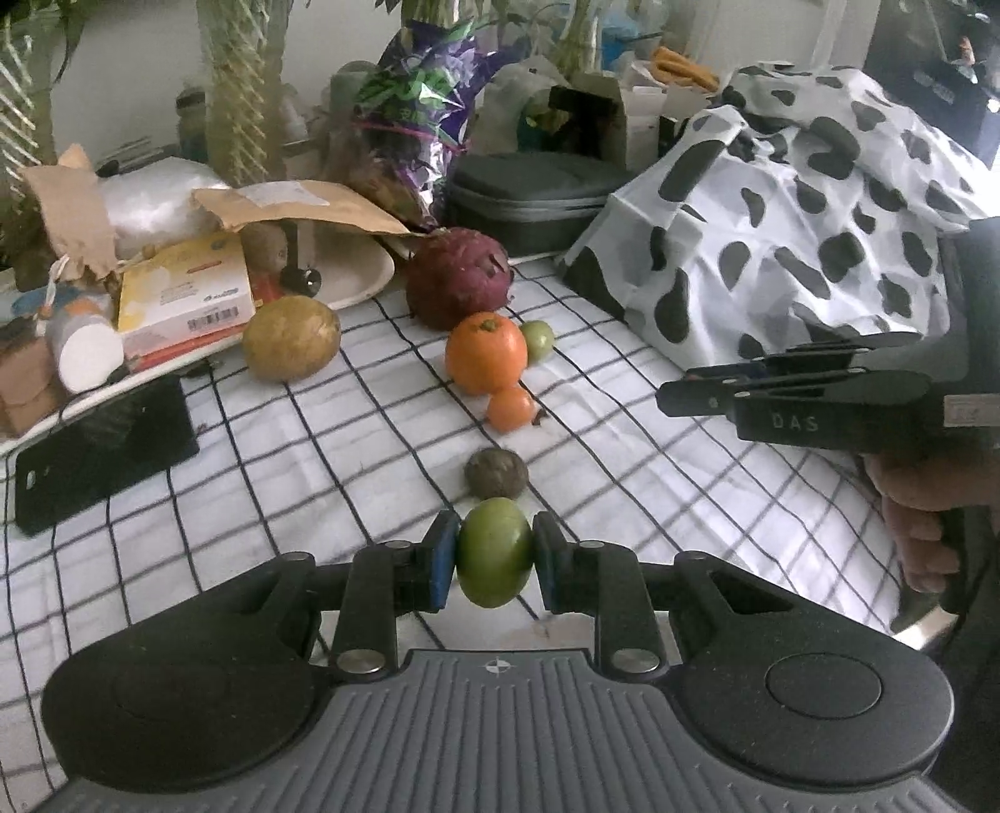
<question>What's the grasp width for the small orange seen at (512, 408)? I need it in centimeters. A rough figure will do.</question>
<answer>3</answer>
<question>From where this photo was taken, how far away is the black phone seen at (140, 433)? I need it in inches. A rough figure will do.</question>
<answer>9</answer>
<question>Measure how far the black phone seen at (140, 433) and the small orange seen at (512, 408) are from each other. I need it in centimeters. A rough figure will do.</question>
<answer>23</answer>
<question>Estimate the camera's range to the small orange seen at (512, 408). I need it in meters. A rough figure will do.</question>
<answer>0.28</answer>
